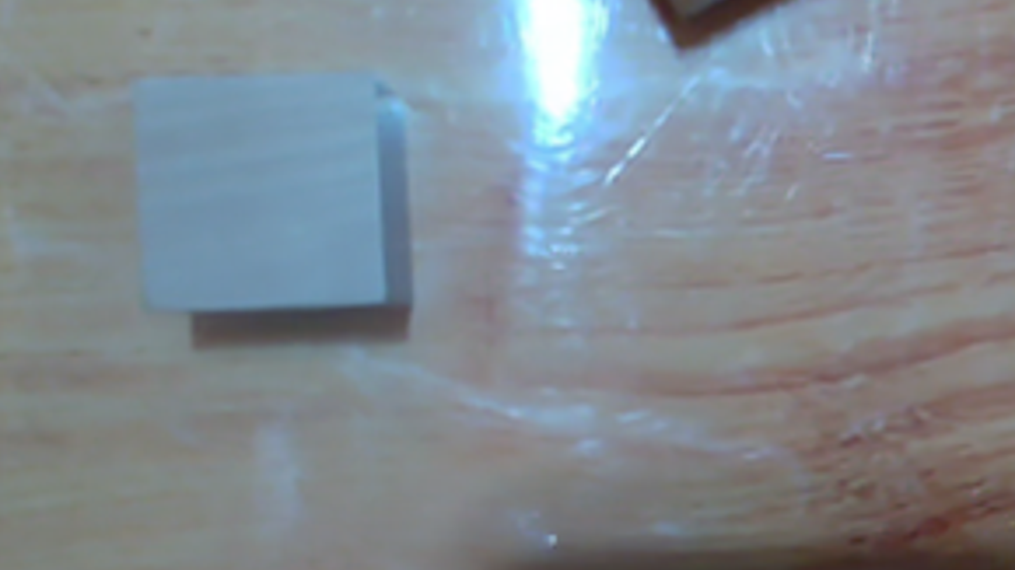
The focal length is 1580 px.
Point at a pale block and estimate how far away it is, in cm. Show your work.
Pixel: (274, 190)
Edges: (268, 78), (275, 309)
Size in the image = √((275 − 268)² + (309 − 78)²) = 231 px
True size ≈ 2.8 cm
Depth = focal length × true size / size in the image = 1580 × 2.8 / 231 = 19.2 cm
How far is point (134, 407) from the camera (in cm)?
22.5
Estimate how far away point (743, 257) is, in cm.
22.7
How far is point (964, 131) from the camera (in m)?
0.23
